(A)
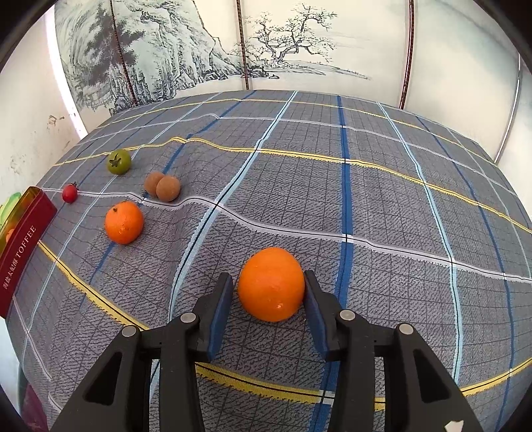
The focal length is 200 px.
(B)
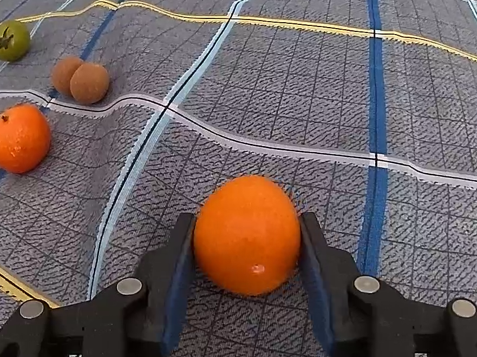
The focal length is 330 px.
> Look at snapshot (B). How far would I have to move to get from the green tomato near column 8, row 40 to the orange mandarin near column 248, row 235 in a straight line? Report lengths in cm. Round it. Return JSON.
{"answer_cm": 26}
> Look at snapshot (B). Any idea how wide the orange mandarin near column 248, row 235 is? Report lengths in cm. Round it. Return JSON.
{"answer_cm": 3}
